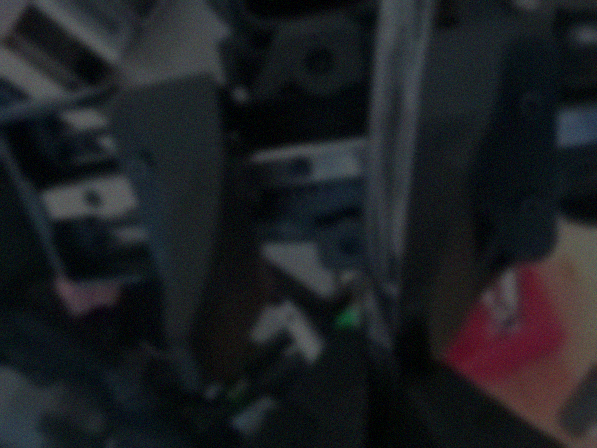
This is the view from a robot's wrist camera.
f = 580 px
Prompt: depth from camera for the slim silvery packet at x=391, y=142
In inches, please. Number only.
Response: 3.4

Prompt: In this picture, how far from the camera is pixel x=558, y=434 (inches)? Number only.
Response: 18.4

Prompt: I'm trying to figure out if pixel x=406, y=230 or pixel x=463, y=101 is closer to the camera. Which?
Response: pixel x=406, y=230

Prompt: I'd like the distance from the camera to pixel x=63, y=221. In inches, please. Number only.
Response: 7.0

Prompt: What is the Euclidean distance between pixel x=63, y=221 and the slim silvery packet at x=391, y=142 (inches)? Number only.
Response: 4.9

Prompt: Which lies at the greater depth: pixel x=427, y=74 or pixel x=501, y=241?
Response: pixel x=501, y=241

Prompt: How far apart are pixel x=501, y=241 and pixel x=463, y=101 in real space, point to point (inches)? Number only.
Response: 1.7

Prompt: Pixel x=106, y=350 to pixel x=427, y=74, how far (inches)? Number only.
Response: 29.8

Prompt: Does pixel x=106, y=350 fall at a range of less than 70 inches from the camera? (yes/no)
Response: Yes

